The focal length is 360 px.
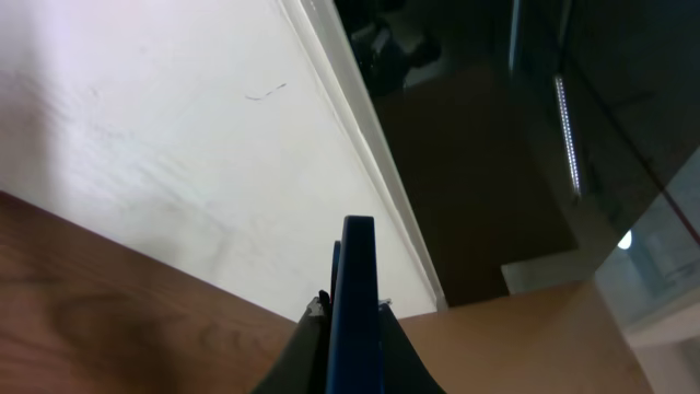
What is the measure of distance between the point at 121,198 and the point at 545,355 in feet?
3.112

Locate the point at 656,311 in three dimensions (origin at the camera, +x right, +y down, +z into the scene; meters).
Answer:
(2.034, 0.761, 2.352)

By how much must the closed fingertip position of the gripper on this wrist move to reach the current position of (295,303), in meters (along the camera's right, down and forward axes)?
(-0.128, 0.207, 0.711)

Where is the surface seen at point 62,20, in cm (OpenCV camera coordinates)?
(-19.1, -11.7, 23.2)

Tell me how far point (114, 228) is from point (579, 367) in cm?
98.7

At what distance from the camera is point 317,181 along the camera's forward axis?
0.418 m

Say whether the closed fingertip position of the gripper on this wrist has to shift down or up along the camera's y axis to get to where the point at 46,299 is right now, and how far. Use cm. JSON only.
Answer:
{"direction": "down", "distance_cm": 7.5}

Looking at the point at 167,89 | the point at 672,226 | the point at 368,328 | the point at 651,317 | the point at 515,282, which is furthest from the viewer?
the point at 672,226

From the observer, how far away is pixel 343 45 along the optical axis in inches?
11.95

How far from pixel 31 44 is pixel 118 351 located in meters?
0.365

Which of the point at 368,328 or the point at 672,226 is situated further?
the point at 672,226

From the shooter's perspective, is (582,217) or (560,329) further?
(560,329)

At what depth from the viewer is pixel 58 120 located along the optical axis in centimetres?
29.8

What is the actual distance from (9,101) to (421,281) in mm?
717

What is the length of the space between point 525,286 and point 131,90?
988 millimetres

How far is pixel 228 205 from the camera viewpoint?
0.436 metres

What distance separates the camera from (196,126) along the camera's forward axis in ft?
1.062

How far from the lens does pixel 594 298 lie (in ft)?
2.907

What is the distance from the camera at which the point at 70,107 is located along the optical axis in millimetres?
289

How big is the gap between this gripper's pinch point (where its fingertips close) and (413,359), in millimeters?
31

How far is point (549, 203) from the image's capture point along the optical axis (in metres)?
0.718

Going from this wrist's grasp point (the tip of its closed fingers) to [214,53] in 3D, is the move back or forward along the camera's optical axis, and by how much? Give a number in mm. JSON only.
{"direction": "forward", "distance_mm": 171}

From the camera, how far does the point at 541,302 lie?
92.1 centimetres

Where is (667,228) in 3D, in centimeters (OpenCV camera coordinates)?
(236.4, 22.9, 263.7)

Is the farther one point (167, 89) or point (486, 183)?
point (486, 183)

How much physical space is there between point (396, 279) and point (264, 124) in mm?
513

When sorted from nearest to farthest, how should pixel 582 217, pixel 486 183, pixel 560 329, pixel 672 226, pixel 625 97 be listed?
pixel 625 97 → pixel 486 183 → pixel 582 217 → pixel 560 329 → pixel 672 226
